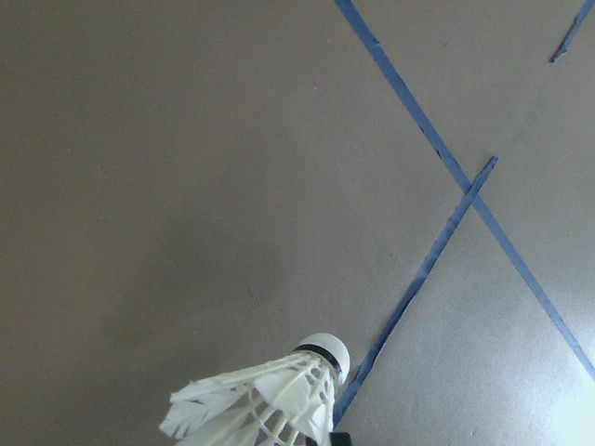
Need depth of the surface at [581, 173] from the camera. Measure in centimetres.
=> 39.7
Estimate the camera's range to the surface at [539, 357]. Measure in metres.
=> 0.383
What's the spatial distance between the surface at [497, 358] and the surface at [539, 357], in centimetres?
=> 6.0
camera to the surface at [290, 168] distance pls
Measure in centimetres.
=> 23.8
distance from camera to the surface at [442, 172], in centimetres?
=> 30.1
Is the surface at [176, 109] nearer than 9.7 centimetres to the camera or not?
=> No
